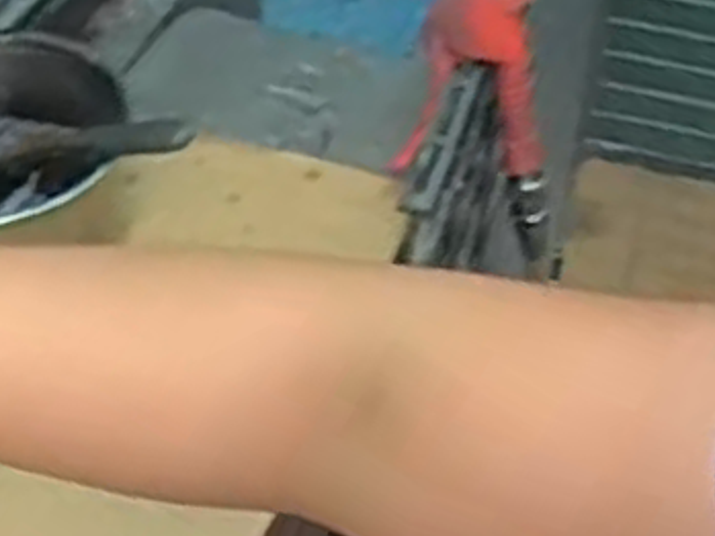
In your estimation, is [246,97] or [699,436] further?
[246,97]

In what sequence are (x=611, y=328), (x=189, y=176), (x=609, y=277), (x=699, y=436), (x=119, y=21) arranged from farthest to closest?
(x=609, y=277) → (x=119, y=21) → (x=189, y=176) → (x=611, y=328) → (x=699, y=436)

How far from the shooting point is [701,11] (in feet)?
5.668

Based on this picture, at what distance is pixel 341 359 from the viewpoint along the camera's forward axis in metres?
0.366

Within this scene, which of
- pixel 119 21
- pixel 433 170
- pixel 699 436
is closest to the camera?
pixel 699 436

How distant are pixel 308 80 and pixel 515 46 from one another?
18.1 centimetres

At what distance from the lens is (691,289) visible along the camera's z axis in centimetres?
189.1

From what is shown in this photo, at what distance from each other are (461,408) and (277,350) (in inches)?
2.09

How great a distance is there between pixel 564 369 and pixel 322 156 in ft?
1.541

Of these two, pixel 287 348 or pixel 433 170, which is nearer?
pixel 287 348

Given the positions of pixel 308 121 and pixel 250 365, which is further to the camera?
pixel 308 121

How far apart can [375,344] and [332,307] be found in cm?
1.9

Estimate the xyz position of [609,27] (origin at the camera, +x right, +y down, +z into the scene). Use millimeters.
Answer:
(332, -317, 1776)

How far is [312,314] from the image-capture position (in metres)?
0.375

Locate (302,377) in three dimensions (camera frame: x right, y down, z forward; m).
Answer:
(-0.015, 0.030, 0.369)

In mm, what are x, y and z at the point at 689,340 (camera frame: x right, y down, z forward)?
(81, 18, 330)

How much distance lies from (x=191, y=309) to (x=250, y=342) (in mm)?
21

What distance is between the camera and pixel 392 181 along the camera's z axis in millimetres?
765

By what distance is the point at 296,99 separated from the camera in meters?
0.854

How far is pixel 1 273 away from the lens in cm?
38.8

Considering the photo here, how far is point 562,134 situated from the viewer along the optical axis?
1919 millimetres

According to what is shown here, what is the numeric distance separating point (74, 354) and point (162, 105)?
1.549 feet

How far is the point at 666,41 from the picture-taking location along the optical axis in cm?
179.7
